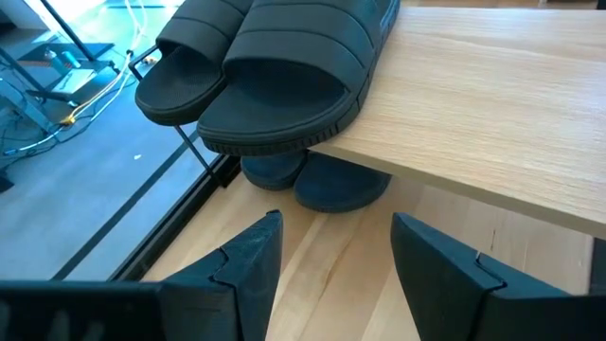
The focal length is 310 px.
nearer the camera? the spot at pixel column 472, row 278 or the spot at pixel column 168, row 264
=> The spot at pixel column 472, row 278.
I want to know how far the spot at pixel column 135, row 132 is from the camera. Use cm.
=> Around 223 cm.
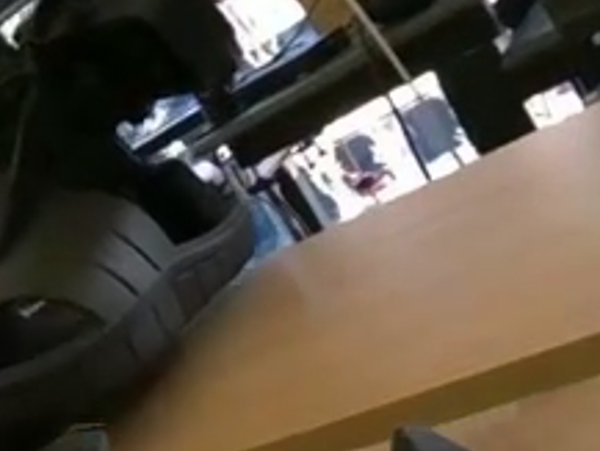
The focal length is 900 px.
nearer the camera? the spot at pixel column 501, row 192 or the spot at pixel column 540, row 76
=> The spot at pixel column 501, row 192.
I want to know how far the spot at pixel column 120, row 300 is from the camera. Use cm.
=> Around 34 cm.
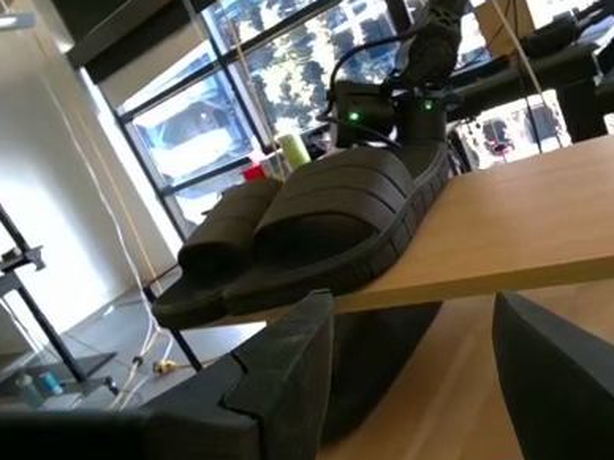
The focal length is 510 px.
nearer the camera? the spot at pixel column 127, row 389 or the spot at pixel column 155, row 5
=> The spot at pixel column 127, row 389.
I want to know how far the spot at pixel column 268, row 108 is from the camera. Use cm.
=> Around 363 cm.
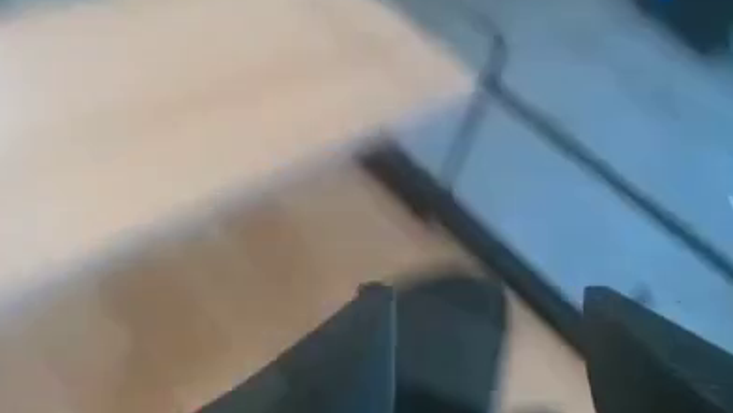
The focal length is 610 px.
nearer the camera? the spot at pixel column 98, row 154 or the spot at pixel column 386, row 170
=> The spot at pixel column 98, row 154.
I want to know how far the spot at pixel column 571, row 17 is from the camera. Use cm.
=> Around 239 cm.
